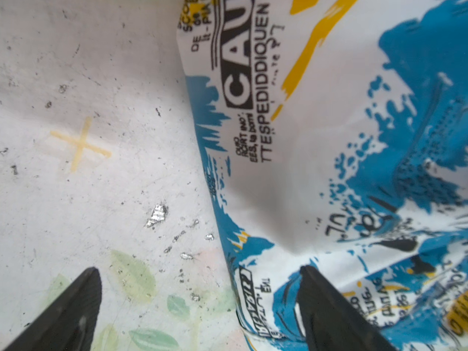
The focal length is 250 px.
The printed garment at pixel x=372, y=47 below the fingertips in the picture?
no

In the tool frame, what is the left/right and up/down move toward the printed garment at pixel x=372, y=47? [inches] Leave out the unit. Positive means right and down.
(2.1, -3.0)

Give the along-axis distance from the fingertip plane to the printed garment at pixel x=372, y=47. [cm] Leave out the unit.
1.8

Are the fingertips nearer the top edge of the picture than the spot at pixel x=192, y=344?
yes

